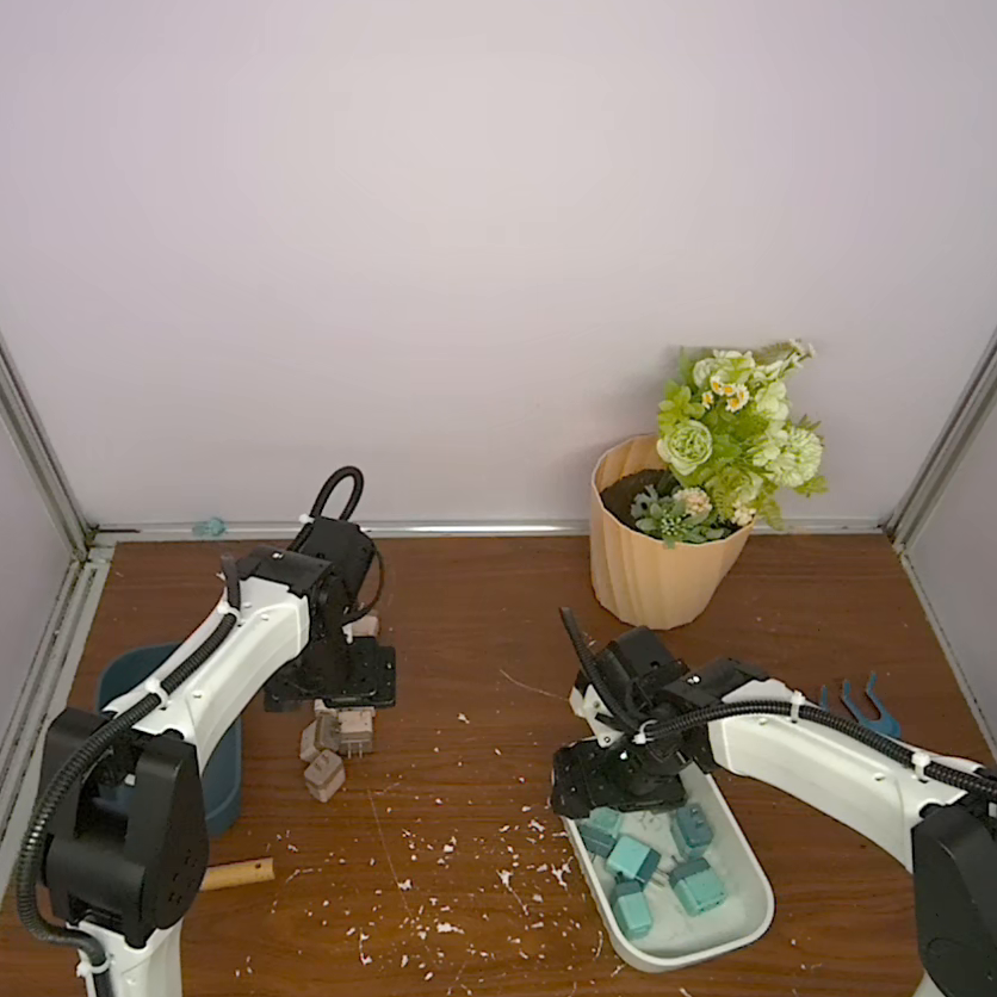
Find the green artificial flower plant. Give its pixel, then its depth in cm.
(730, 435), 94.4 cm
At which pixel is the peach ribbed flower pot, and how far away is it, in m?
(642, 578), 1.031 m
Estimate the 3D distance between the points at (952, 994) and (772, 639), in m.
0.65
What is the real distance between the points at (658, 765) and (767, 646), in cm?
44.0
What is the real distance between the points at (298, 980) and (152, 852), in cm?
40.8
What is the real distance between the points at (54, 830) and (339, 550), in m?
0.34
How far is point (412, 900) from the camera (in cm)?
89.4
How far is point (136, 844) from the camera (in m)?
0.51
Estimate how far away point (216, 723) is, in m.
0.57
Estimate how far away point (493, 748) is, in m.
1.01
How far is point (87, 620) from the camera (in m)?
1.16
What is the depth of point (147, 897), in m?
0.52
